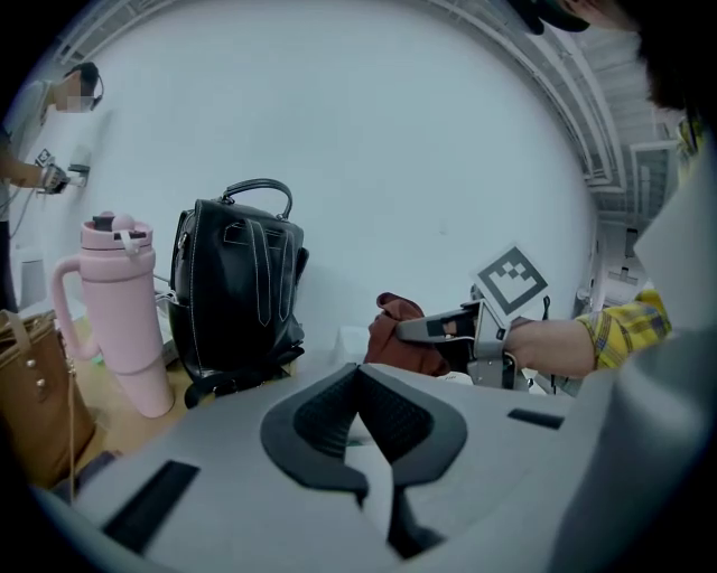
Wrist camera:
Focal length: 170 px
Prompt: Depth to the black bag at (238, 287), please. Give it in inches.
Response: The black bag at (238, 287) is at a depth of 8.5 inches.

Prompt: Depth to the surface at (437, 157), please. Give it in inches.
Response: The surface at (437, 157) is at a depth of 18.6 inches.

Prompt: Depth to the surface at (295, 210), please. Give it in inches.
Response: The surface at (295, 210) is at a depth of 17.1 inches.

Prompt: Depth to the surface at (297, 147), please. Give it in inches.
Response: The surface at (297, 147) is at a depth of 15.3 inches.

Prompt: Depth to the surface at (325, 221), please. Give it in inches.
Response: The surface at (325, 221) is at a depth of 18.0 inches.

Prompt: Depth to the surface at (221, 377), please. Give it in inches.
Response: The surface at (221, 377) is at a depth of 7.7 inches.

